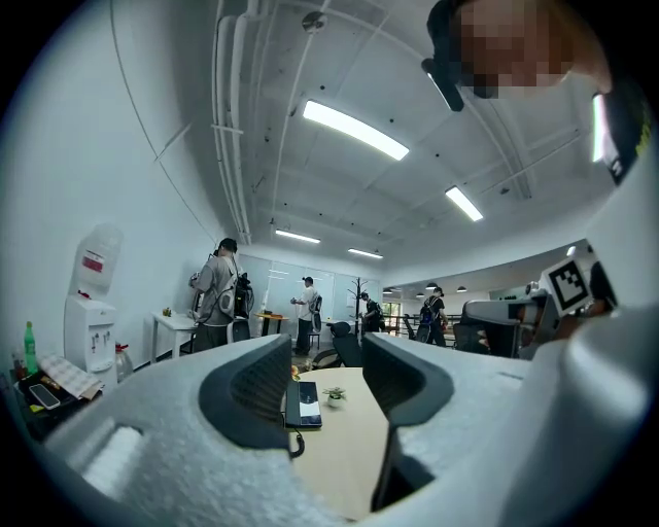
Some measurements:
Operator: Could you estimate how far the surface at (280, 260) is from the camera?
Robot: 15.8 feet.
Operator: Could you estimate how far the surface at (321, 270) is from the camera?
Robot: 17.2 feet.
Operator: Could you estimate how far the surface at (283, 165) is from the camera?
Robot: 9.3 feet.
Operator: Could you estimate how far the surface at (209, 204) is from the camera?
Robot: 7.5 feet.
